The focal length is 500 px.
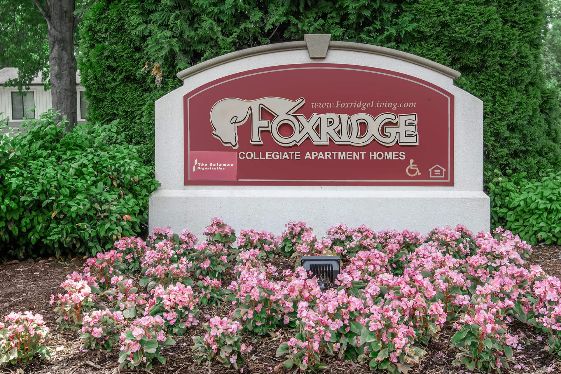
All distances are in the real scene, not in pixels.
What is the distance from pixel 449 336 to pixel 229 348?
143 cm

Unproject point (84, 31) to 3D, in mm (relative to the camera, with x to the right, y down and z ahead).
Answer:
(-2546, -2017, 6640)

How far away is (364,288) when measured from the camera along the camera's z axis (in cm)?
353

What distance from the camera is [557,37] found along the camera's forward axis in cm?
1499

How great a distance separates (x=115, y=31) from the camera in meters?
6.55

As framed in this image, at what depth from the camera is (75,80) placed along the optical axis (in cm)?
1185

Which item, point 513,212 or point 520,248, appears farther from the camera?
point 513,212

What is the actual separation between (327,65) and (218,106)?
4.40 ft

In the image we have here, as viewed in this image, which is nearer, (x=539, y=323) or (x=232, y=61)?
(x=539, y=323)

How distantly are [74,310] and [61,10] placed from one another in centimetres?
1070

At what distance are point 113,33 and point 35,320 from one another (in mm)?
4604

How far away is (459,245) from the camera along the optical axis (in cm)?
451

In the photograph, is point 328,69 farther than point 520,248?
Yes

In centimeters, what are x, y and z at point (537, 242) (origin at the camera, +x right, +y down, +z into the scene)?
(295, 64, 559)

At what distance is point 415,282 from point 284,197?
8.88 ft

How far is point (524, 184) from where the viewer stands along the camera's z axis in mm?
5924

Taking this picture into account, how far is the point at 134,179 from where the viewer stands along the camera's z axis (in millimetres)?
5397

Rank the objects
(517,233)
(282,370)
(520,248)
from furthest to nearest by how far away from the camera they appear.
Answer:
(517,233) → (520,248) → (282,370)

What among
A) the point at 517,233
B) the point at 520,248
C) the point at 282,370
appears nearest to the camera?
the point at 282,370

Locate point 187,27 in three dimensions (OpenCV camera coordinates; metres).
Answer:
(-1.14, -1.97, 6.24)

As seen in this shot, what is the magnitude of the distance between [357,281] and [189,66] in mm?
4047

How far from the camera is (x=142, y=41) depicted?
6.50 metres

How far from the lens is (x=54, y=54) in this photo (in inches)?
467
